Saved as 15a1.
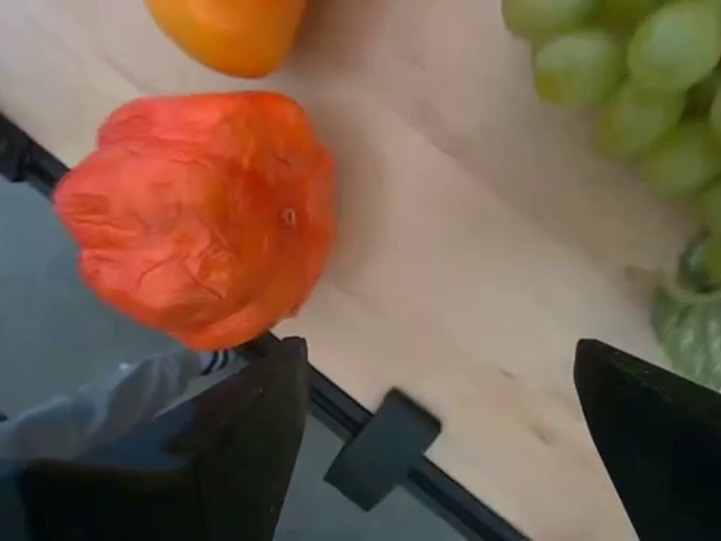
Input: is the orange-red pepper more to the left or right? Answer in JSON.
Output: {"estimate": "left"}
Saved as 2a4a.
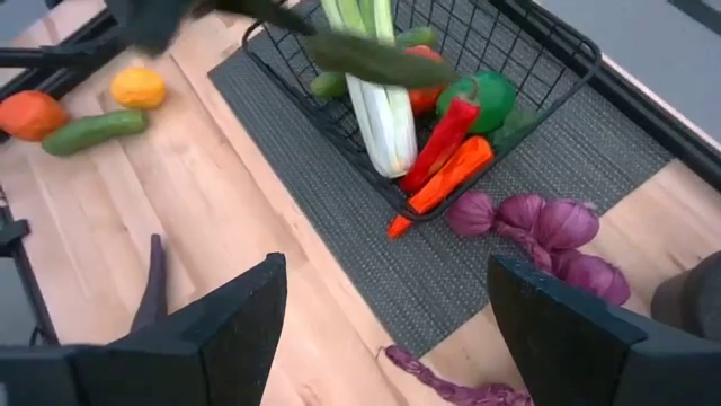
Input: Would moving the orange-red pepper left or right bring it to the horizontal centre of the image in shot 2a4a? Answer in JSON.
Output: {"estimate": "left"}
